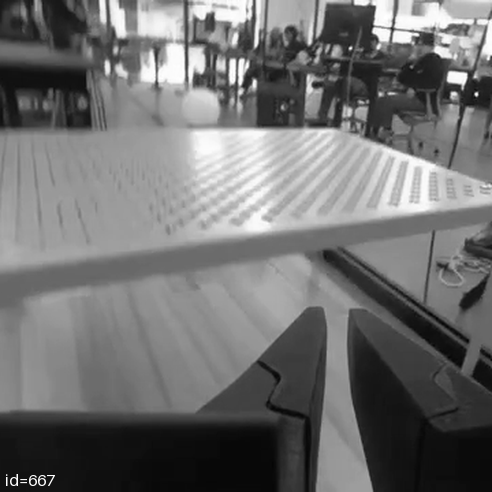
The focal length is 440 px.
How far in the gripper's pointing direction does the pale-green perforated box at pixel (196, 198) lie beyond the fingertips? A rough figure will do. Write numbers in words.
One hundred thirty millimetres
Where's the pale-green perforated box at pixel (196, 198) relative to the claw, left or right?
Left
